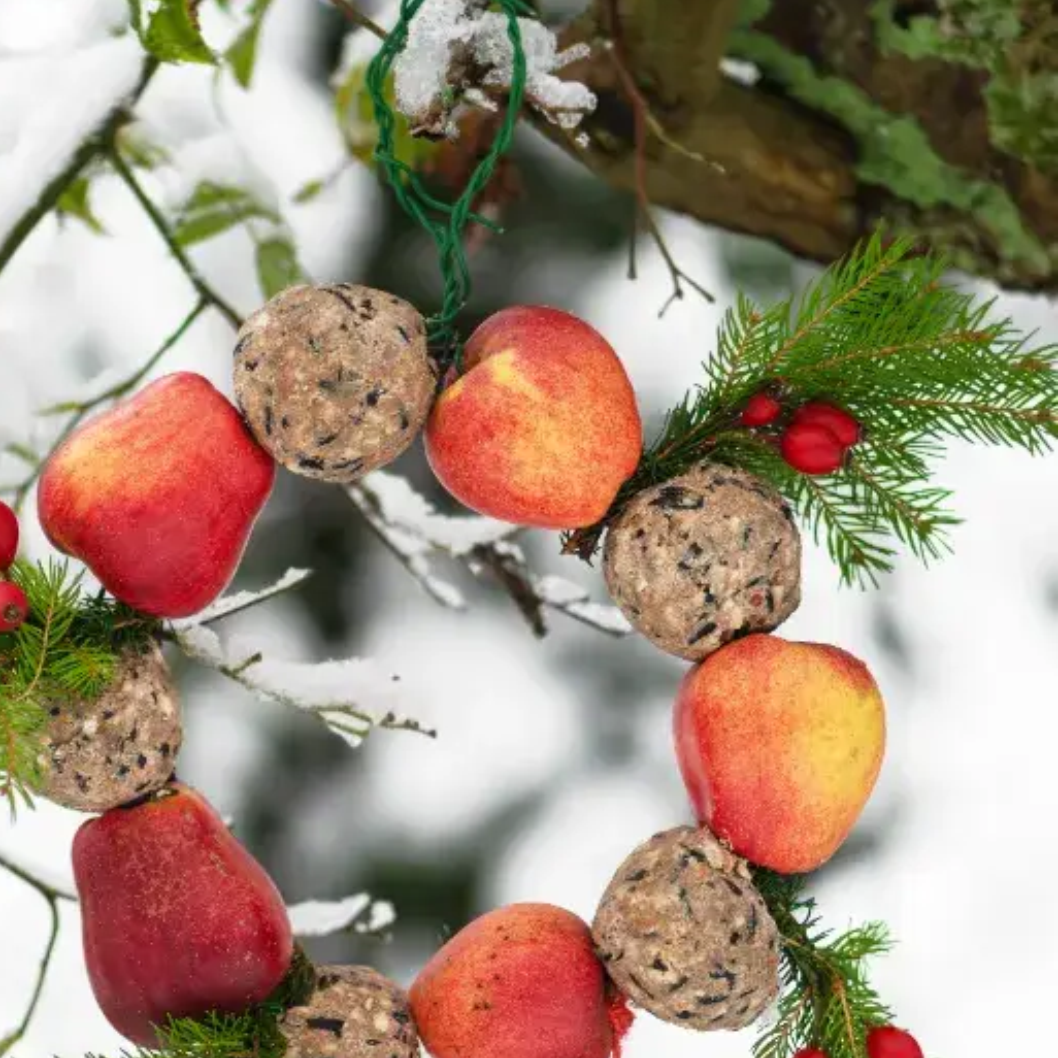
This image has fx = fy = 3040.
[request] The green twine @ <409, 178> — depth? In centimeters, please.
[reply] That's 91.1 cm.
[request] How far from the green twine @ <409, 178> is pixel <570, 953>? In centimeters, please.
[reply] Around 23.8 cm.
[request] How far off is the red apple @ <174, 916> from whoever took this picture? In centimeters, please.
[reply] About 90.9 cm.
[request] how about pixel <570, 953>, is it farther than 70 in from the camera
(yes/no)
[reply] No.
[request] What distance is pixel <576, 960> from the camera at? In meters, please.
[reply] I'd estimate 0.926 m.
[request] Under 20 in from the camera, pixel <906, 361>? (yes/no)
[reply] No.
